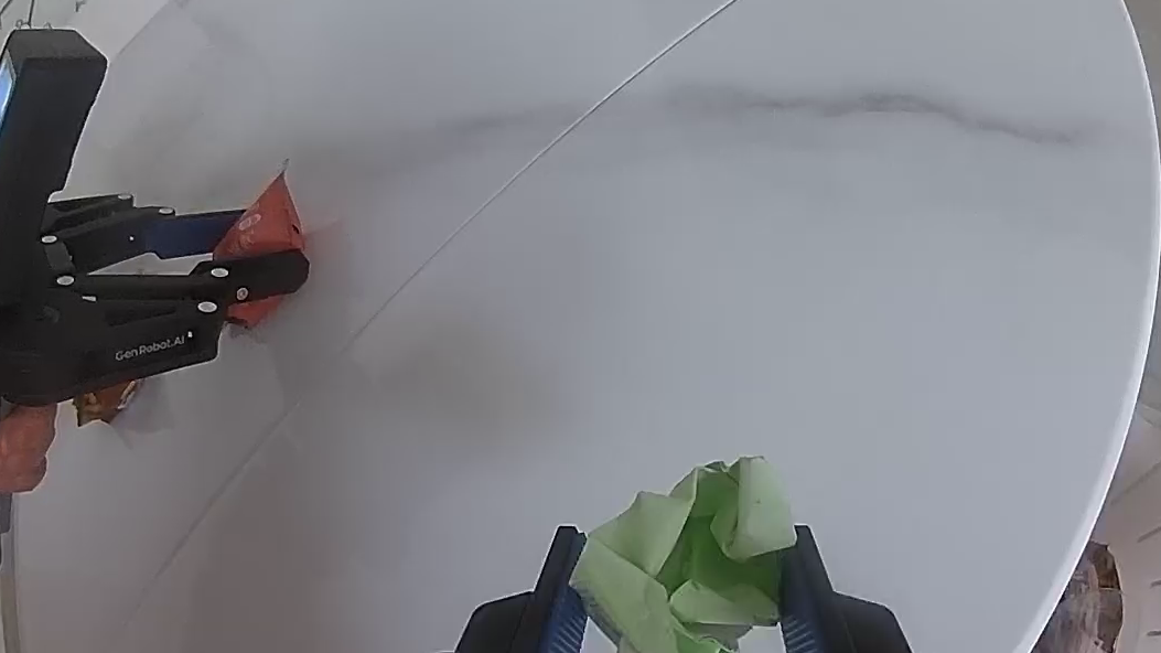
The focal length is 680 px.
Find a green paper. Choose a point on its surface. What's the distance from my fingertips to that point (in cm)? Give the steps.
Where the fingertips would meet: at (686, 566), depth: about 12.9 cm
Green paper: at (679, 575), depth: about 11.3 cm
Ahead = object depth - fingertip depth = 11.3 - 12.9 = -1.6 cm
Right of the fingertips: about -0.1 cm
Down from the fingertips: about -0.3 cm
Total distance = sqrt(ahead^2 + right^2 + down^2) = sqrt((-1.6)^2 + (-0.1)^2 + (-0.3)^2) = 1.6 cm
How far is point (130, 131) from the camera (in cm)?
40.1
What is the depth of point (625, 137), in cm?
24.9
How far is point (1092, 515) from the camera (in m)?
0.16
